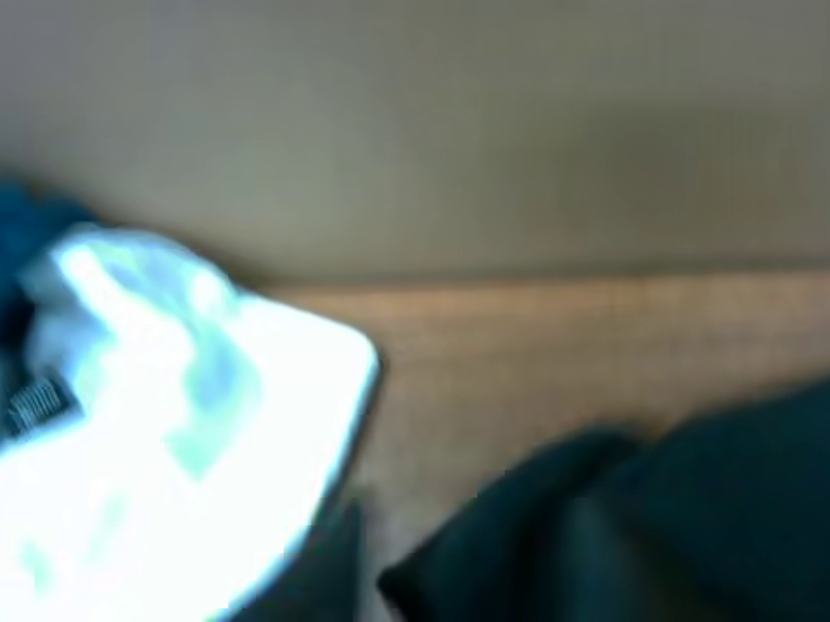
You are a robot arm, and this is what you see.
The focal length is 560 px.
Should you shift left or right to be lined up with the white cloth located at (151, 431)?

Left

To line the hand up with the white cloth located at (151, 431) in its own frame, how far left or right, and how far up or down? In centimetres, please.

Left by 9.0 cm, then down by 2.6 cm

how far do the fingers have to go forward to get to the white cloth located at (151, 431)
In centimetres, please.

5.3 cm

